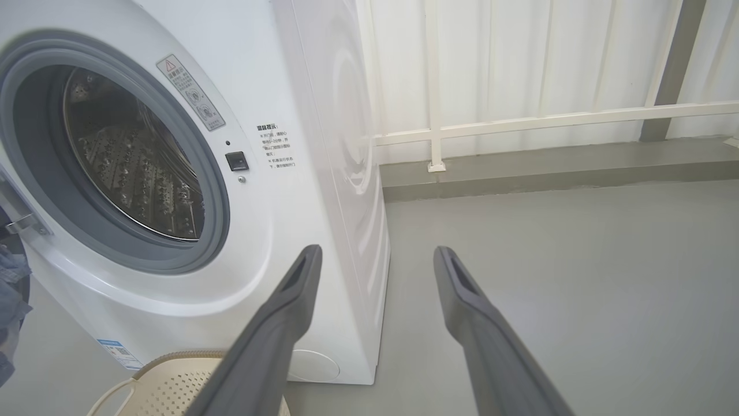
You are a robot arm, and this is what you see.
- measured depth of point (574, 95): 103 centimetres
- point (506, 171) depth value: 112 centimetres
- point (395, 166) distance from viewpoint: 136 centimetres
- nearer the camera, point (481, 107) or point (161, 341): point (161, 341)
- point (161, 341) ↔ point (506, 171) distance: 120 centimetres
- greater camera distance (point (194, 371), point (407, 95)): point (407, 95)
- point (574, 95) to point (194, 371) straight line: 144 centimetres
